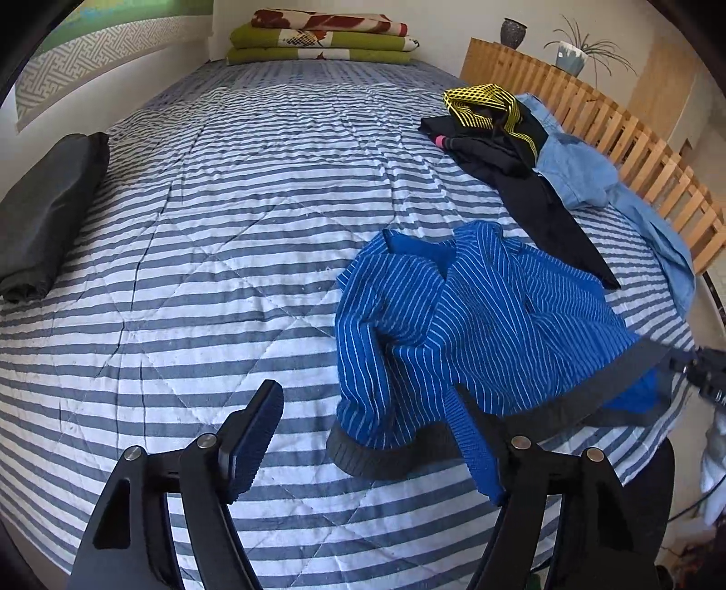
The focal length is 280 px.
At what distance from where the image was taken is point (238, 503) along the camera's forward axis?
0.131 metres

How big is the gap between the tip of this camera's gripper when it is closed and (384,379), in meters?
0.023

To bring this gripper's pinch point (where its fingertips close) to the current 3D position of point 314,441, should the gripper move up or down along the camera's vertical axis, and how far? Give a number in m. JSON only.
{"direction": "down", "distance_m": 0.049}

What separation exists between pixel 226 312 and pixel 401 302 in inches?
5.28

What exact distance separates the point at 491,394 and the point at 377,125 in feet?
1.473

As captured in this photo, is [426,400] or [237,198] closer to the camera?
[426,400]

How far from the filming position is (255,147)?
33.3 centimetres

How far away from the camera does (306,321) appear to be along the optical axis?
204 mm

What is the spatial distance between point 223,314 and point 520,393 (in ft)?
0.755

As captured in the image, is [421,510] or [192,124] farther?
[192,124]

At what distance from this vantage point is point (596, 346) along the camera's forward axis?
0.609 ft

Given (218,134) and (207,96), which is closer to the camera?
(218,134)

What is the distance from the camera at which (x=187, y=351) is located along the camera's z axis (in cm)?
17.7

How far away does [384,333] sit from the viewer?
0.180 metres

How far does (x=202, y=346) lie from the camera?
18.1 cm

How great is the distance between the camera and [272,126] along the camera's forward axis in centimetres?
37.8

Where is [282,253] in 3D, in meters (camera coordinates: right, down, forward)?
(-0.072, -0.048, 0.235)

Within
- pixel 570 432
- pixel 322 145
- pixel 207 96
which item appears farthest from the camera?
pixel 207 96

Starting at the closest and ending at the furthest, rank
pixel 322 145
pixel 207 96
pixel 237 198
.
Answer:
pixel 237 198 < pixel 322 145 < pixel 207 96

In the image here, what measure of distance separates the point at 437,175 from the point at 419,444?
1.027 feet

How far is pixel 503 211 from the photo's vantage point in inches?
12.45

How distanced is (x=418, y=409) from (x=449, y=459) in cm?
4.8

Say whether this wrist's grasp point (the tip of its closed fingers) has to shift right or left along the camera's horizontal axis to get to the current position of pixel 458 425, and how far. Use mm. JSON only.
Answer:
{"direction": "right", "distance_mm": 35}

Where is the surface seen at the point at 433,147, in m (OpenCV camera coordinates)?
(0.108, -0.257, 0.386)

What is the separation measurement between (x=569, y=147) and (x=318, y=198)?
0.547 m

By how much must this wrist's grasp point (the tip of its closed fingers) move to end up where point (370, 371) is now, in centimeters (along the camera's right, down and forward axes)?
(0.3, 0.1, 2.3)

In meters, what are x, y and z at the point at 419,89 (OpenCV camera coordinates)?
(0.155, -0.622, 0.605)
